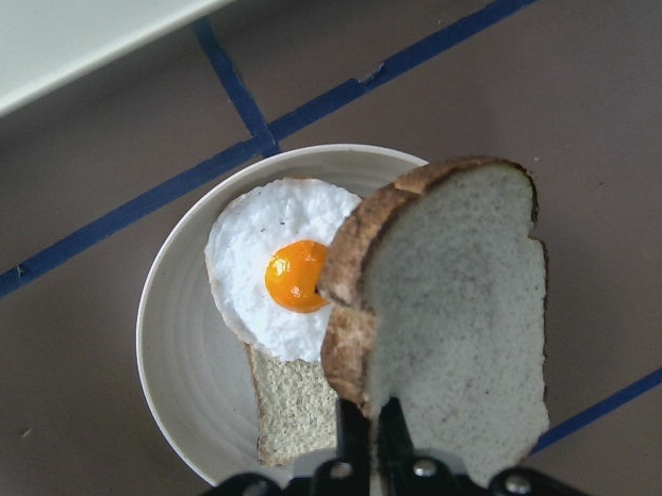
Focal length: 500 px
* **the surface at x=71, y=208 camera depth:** 244 mm.
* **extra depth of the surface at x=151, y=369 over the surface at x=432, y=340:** 86 mm.
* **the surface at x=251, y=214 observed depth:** 229 mm.
